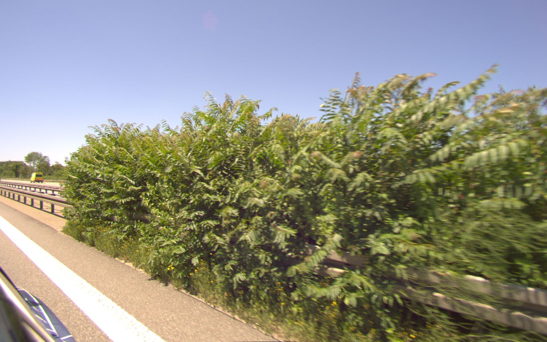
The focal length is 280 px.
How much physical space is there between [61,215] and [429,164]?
1261 centimetres

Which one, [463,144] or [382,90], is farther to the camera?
[382,90]

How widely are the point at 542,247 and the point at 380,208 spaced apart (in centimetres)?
104

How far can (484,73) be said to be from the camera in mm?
2189

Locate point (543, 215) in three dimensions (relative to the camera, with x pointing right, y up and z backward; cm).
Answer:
(184, -30, -191)

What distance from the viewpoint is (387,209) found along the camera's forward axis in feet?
8.14

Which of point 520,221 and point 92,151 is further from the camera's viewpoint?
point 92,151

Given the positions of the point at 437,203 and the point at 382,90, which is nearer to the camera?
the point at 437,203

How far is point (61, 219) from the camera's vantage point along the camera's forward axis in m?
9.55

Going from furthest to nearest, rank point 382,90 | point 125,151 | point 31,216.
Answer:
point 31,216
point 125,151
point 382,90

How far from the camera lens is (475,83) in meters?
2.23

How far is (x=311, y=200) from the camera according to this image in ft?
9.51

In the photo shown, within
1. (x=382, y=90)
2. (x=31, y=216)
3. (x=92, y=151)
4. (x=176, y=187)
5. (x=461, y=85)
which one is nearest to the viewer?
(x=461, y=85)

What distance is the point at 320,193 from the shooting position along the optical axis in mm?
3101

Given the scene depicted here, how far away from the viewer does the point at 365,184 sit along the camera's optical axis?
8.07ft

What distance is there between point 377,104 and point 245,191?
184cm

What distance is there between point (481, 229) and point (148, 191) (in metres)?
5.10

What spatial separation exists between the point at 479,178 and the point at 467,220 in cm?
32

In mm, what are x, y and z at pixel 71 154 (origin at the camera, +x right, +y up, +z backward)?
(-4960, 377, -7137)

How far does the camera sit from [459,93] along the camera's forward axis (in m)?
2.27

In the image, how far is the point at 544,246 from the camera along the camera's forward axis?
182 centimetres

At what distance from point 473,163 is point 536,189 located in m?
0.69

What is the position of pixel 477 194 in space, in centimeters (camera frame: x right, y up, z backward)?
(155, -18, -212)
